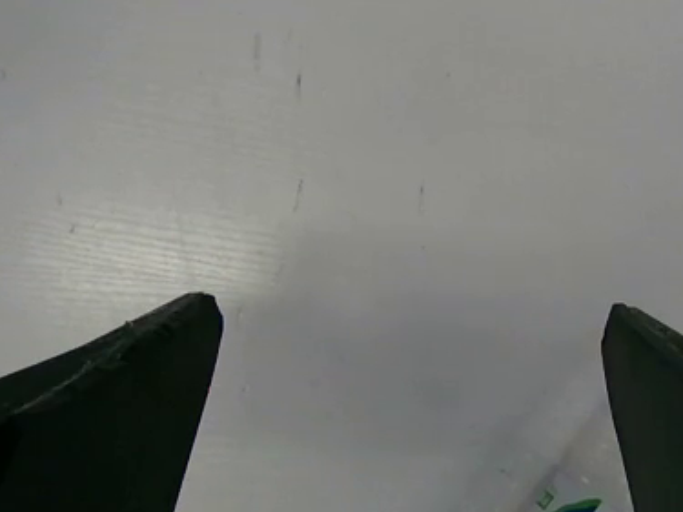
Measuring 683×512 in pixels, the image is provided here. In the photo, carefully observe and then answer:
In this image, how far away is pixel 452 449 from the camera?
37.4 cm

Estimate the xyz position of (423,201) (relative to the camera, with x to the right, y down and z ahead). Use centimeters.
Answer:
(4.4, -2.9, 37.7)

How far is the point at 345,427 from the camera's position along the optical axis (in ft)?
1.216

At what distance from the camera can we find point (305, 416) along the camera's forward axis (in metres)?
0.369

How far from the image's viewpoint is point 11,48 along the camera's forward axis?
14.39 inches

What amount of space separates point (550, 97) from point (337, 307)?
0.164 m

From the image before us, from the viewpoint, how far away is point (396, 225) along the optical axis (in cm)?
37.5

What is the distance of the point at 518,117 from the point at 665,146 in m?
0.089

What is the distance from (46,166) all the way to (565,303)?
273 millimetres

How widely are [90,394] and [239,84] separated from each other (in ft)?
0.952

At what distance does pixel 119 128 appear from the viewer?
0.368 meters

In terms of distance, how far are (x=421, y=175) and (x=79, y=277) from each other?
17.7 cm

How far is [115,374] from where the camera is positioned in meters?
0.110

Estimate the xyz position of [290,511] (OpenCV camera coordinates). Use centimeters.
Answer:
(-2.5, 12.7, 36.8)

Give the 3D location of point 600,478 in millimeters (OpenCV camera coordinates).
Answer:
(141, 121, 378)

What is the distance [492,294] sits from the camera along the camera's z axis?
1.239ft

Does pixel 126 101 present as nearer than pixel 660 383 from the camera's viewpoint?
No

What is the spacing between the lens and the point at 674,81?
15.29 inches

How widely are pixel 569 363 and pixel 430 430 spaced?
0.274 ft
